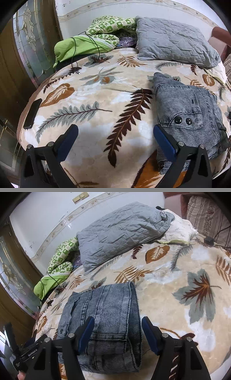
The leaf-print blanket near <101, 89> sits 27.4 centimeters from the camera.
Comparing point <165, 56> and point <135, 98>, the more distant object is point <165, 56>.
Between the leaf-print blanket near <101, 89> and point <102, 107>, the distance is 7.0 centimeters.
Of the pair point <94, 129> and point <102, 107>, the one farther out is point <102, 107>.
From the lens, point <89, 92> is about 27.5 centimeters away.
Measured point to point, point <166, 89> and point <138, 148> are 14.3 centimeters apart.
